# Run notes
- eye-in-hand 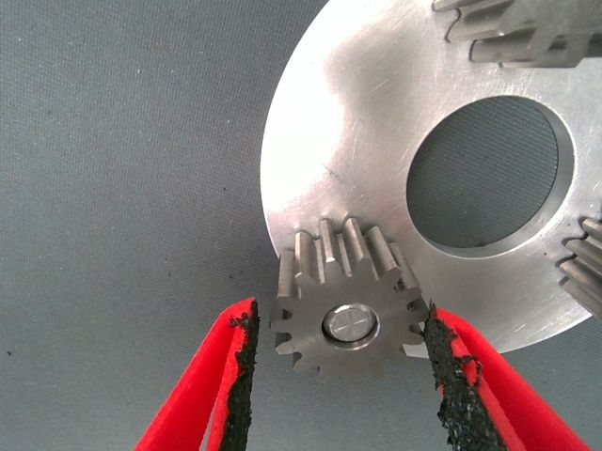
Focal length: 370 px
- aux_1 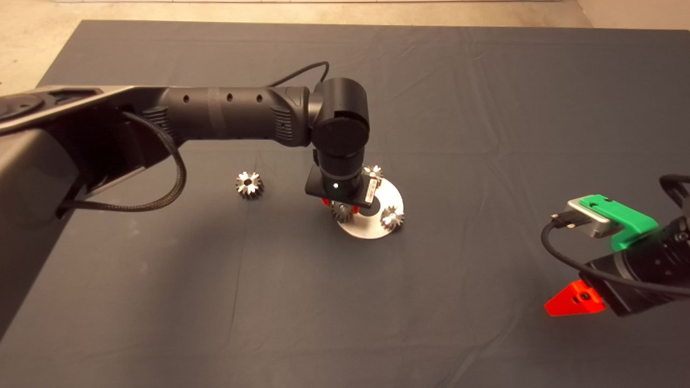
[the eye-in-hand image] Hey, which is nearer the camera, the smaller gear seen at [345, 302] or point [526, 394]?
Point [526, 394].

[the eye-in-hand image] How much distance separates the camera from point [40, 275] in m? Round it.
Approximately 0.13m.

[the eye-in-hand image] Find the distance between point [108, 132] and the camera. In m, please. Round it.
Point [108, 132] sits about 0.11m away.

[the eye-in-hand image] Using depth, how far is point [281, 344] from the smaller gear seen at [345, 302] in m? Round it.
About 0.02m, straight-line.

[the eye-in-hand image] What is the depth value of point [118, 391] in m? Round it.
Somewhere near 0.15m.

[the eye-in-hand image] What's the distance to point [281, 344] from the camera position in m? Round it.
0.10m, roughly.

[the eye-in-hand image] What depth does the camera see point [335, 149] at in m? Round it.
Approximately 0.11m.

